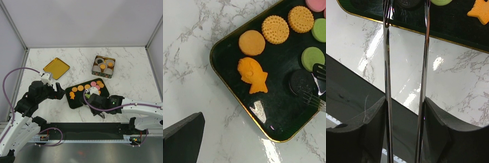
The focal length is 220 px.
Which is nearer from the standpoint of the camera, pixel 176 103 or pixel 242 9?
pixel 176 103

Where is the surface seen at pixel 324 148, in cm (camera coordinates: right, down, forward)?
(13.8, 11.6, 36.0)

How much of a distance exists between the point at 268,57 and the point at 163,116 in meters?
0.180

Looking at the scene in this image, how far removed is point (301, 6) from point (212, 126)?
0.859 ft

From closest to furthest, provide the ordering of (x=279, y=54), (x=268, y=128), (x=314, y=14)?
1. (x=268, y=128)
2. (x=279, y=54)
3. (x=314, y=14)

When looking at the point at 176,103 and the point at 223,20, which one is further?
the point at 223,20

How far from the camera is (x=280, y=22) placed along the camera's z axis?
0.359 m

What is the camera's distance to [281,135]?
13.35 inches

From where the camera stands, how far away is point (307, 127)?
14.13 inches

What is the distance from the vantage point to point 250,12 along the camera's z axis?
1.206ft

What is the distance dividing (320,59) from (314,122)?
0.111 m

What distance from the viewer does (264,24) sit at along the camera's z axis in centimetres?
35.2

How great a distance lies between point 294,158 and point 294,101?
0.094 meters

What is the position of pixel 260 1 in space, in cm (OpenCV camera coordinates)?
(2.8, -13.6, 37.5)

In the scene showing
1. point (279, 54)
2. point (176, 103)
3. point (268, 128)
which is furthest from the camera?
point (279, 54)

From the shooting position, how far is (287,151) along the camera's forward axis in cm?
34.4

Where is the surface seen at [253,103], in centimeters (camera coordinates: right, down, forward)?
(1.5, 3.5, 34.0)

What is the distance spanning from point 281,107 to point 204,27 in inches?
6.86

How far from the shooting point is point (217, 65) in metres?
0.336

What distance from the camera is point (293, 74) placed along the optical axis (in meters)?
0.358

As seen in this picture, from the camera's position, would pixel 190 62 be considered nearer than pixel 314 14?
Yes

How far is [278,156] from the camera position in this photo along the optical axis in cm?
33.9

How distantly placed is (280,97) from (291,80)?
0.111ft
